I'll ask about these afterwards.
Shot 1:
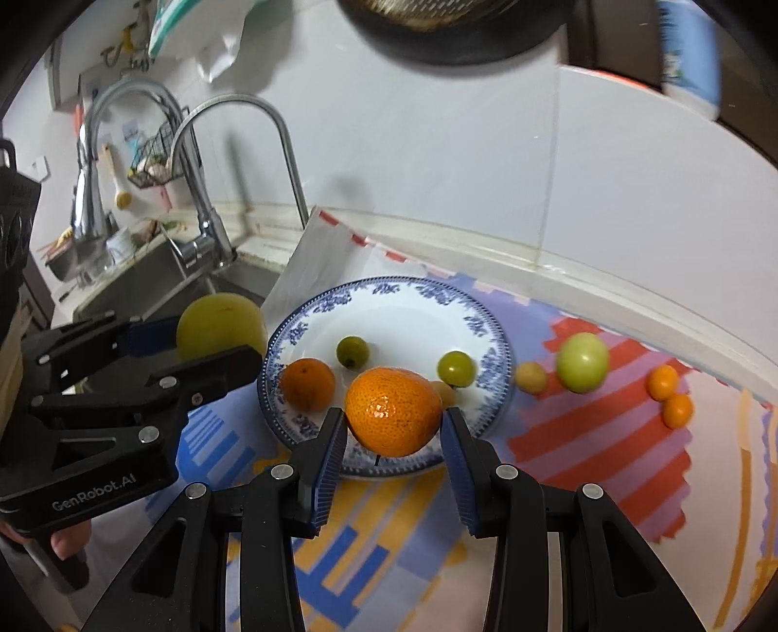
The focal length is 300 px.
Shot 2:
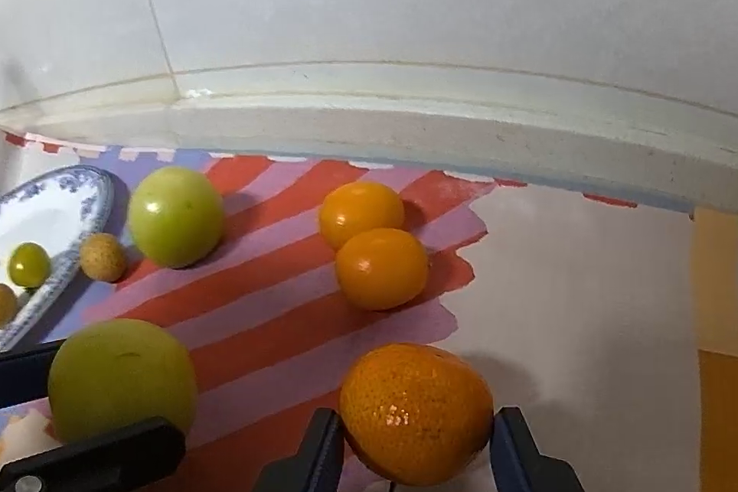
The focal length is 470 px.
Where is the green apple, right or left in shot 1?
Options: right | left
right
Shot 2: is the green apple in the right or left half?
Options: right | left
left
